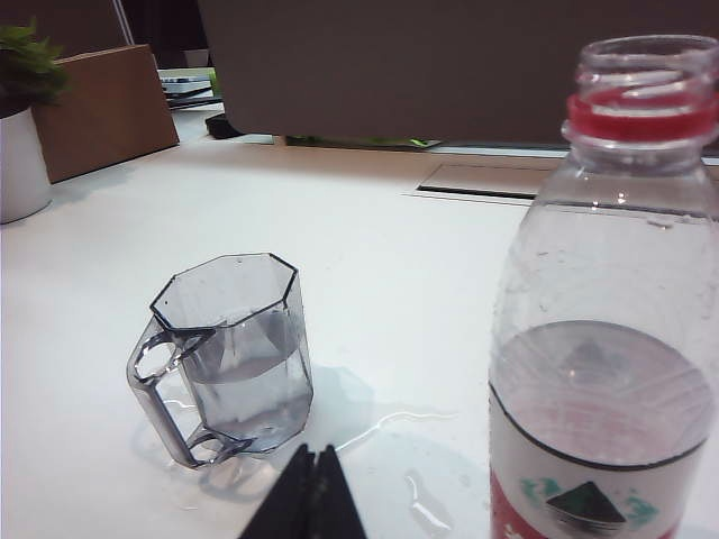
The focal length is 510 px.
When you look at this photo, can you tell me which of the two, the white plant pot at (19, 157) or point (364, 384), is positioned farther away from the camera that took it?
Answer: I'd go with the white plant pot at (19, 157).
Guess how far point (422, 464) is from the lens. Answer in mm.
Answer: Maybe 294 millimeters.
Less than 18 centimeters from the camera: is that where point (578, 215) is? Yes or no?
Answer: yes
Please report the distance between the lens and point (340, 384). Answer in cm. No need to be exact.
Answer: I'd estimate 36 centimeters.
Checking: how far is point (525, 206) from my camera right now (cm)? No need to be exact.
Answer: I'd estimate 56 centimeters.
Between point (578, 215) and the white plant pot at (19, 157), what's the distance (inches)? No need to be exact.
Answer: Around 32 inches, point to point.
